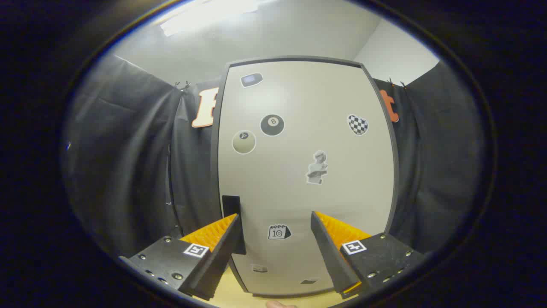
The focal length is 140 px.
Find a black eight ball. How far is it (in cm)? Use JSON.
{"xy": [272, 125], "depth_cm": 23.5}
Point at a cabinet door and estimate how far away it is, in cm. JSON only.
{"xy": [342, 206], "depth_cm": 20.6}
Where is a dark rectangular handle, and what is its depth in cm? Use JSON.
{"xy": [231, 207], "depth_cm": 21.3}
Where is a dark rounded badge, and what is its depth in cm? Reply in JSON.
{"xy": [250, 80], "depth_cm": 25.9}
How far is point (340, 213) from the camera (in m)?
0.20
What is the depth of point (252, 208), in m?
0.22
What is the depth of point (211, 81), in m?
0.79
